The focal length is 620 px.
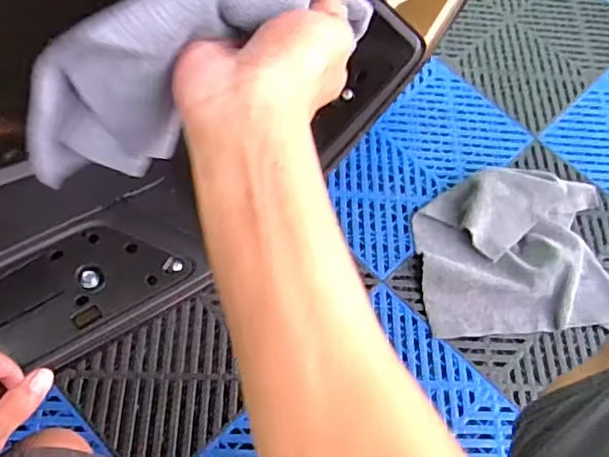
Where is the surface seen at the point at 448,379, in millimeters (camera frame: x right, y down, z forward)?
(189, 197, 800)

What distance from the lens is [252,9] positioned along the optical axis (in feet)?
0.988

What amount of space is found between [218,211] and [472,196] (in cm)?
67.6

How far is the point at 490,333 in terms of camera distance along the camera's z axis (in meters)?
0.839

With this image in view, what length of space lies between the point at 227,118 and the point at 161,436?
0.570 metres

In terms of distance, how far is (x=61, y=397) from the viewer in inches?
29.26

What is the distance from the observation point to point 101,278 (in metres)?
0.531

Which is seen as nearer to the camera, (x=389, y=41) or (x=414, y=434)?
(x=414, y=434)

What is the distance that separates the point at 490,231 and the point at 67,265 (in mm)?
585

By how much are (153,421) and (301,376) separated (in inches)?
21.40

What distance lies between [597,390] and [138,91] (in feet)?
1.200

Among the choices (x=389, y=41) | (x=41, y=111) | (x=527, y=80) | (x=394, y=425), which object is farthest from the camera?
(x=527, y=80)

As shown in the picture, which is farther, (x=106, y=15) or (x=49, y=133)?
(x=49, y=133)

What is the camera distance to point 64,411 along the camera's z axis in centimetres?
73.8

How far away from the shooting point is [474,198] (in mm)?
883

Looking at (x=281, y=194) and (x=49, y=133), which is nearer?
(x=281, y=194)

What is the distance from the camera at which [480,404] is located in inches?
31.05

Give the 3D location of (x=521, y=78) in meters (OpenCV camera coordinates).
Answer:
(0.378, -0.262, 1.063)

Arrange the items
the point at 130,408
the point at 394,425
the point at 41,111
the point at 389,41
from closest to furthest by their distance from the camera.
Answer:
the point at 394,425 < the point at 41,111 < the point at 389,41 < the point at 130,408

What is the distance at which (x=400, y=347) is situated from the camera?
818 millimetres

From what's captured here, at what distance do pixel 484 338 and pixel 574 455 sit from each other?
42.6 centimetres

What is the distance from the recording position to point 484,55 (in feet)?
3.536

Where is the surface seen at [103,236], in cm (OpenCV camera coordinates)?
(-17.6, 0.7, 54.3)
